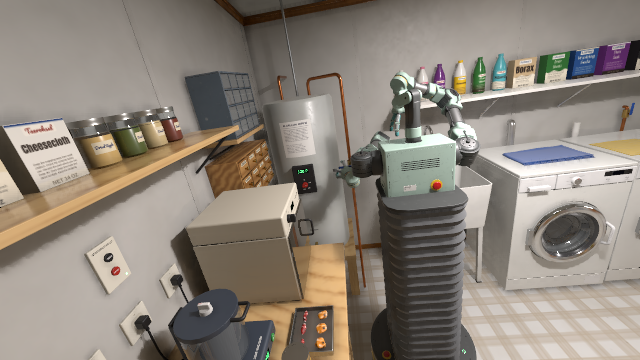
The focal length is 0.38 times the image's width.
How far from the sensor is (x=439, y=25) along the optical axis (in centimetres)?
193.1

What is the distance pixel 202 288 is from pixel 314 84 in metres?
1.690

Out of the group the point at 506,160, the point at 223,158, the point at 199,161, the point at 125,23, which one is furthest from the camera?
the point at 506,160

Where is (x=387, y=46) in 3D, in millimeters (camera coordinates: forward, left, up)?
(2001, -524, 1037)

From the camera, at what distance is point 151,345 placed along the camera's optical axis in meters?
0.796

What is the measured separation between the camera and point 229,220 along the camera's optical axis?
2.936 ft

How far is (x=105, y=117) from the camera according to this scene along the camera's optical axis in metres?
0.689

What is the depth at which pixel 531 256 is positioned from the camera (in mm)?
1808

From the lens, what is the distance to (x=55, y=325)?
0.557 m

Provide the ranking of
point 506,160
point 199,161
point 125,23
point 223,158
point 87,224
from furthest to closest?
point 506,160 → point 223,158 → point 199,161 → point 125,23 → point 87,224

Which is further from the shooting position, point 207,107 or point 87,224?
point 207,107

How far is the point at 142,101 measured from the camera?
2.894 ft

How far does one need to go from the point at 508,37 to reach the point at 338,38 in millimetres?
1273

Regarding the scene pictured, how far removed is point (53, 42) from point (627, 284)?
3269 mm

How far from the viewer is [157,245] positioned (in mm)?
870

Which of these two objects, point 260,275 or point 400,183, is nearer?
point 260,275

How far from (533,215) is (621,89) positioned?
137.5 cm

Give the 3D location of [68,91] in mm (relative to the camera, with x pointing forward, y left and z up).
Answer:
(643, 628, 221)

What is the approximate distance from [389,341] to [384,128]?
1.571m

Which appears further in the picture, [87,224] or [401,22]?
[401,22]

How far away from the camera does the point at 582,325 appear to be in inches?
63.81

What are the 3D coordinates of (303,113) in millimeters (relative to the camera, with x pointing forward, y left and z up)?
(1659, 106, 428)

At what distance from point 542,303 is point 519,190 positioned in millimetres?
863
